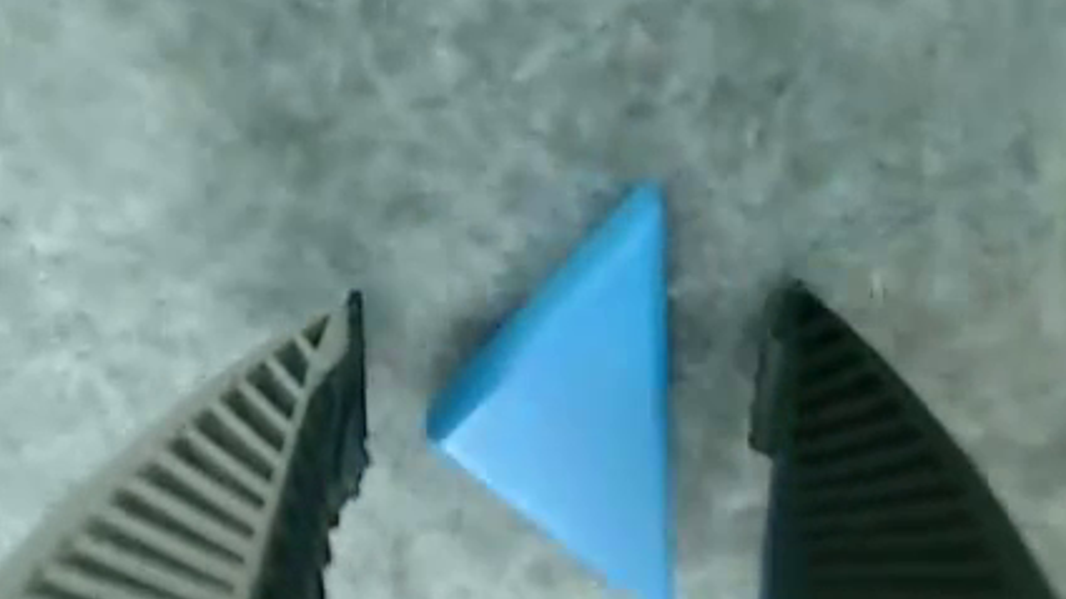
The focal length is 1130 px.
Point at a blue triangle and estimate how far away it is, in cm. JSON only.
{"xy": [575, 399], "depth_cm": 11.5}
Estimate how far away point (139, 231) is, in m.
0.112
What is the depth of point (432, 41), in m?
0.106
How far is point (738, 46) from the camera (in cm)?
10.7
